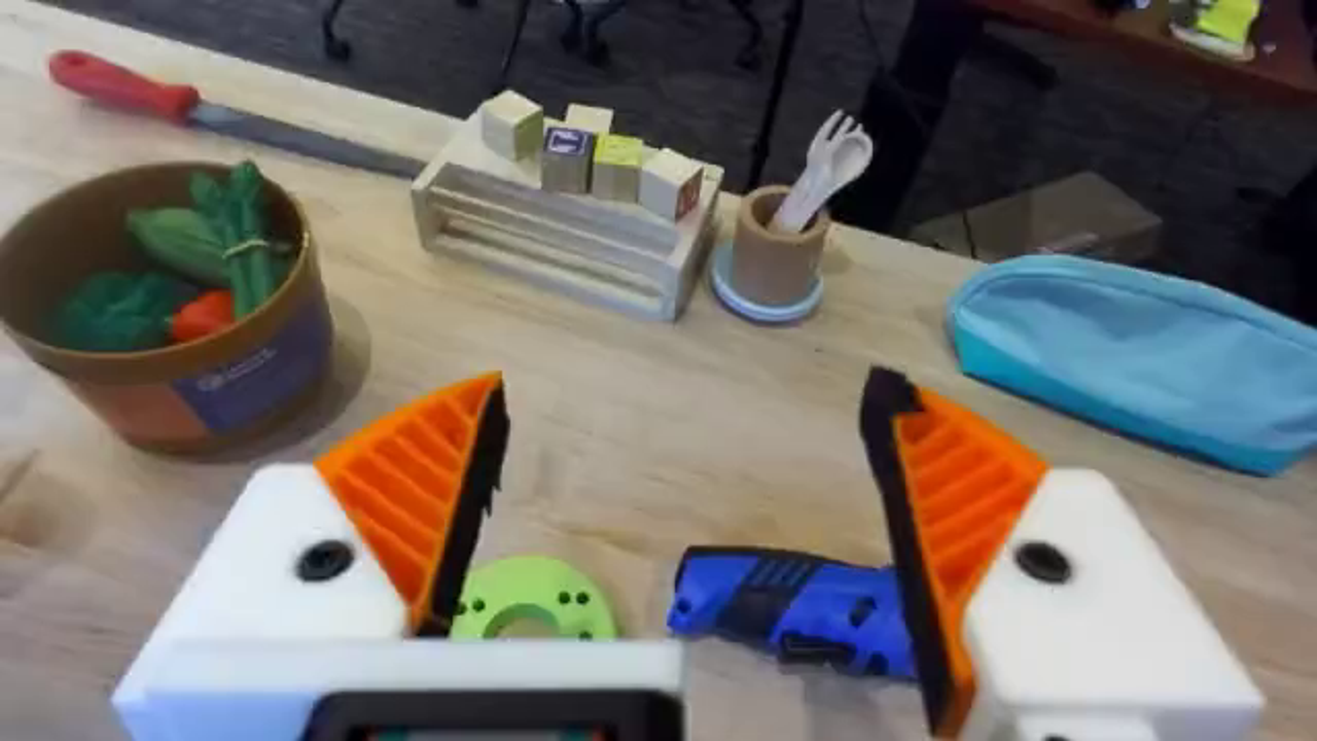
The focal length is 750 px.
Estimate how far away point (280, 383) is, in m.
0.388
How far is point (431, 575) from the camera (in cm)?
12.4
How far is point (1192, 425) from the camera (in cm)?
45.6
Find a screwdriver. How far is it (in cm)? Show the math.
Location: (793, 606)
Opposite edges: (789, 661), (807, 554)
Apparent size = √((807 − 789)² + (661 − 554)²) = 109 px
Real size ≈ 5.0 cm
Distance from the camera = focal length × real size ÷ apparent size = 750 × 5.0 ÷ 109 = 34.4 cm
